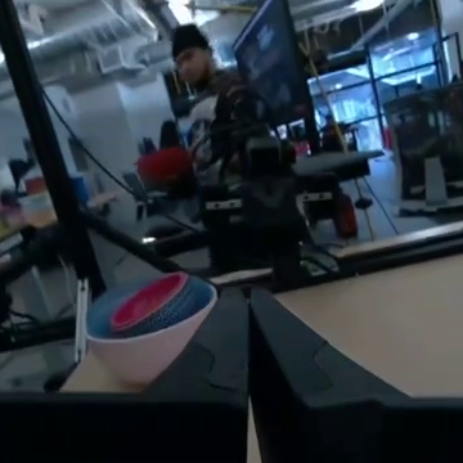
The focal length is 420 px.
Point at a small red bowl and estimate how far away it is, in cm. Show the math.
Pixel: (157, 293)
Endpoints: (111, 330), (183, 273)
Apparent size = √((183 − 111)² + (330 − 273)²) = 92 px
Actual size ≈ 11.9 cm
Depth = focal length × actual size / apparent size = 420 × 11.9 / 92 = 54.3 cm
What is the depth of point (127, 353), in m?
0.480
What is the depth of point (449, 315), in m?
0.501
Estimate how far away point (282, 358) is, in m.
0.069
